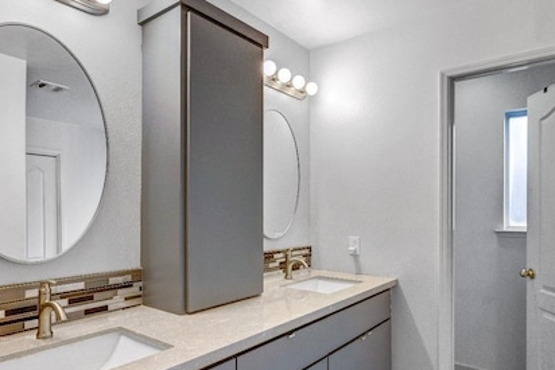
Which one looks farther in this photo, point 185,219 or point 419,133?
point 419,133

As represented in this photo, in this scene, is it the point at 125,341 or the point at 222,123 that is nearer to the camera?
the point at 125,341

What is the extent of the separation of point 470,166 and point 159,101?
2.57m

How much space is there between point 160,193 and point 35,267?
540 mm

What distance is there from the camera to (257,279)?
1.95m

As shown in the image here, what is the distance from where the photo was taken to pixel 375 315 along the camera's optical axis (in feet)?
7.44

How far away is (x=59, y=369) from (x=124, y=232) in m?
0.60

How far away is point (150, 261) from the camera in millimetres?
1690

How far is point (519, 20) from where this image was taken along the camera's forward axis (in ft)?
7.45

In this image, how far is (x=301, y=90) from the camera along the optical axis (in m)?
2.83

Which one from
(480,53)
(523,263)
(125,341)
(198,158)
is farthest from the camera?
(523,263)

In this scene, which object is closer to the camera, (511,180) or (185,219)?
(185,219)

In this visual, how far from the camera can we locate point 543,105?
2644mm

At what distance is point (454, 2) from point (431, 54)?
281 millimetres

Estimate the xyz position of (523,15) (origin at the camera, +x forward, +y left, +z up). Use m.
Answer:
(2.26, -1.24, 0.85)

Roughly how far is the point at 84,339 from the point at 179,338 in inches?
13.0

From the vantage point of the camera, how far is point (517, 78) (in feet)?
10.5

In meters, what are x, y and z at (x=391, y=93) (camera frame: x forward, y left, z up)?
(2.62, -0.69, 0.55)

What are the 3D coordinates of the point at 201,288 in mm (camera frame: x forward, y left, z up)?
(1636, 316, -429)

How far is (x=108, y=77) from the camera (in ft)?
5.44

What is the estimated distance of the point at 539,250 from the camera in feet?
8.46

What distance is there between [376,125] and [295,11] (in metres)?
0.84

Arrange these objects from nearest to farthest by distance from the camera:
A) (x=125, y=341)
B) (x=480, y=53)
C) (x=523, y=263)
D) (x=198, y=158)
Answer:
1. (x=125, y=341)
2. (x=198, y=158)
3. (x=480, y=53)
4. (x=523, y=263)
